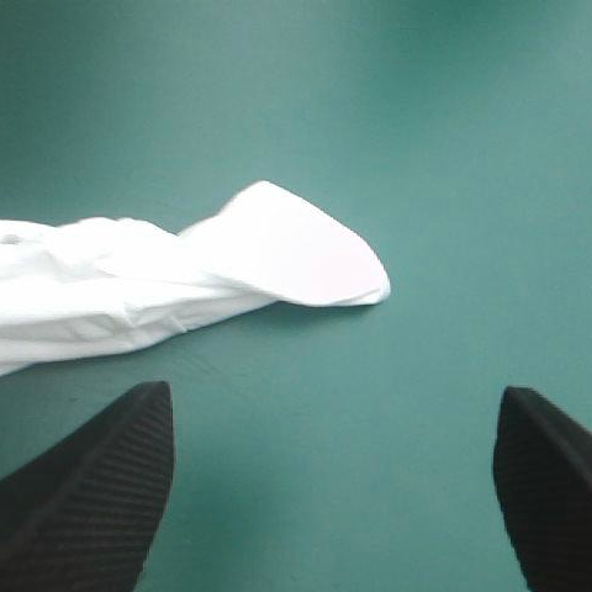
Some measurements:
From the wrist camera view, is the white cloth at (30, 292) on the gripper's left side? Format: JSON
Answer: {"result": true}
Estimate how much forward motion is left before the fingertips come level with the white cloth at (30, 292). (in m) Format: JSON
Answer: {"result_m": 0.217}
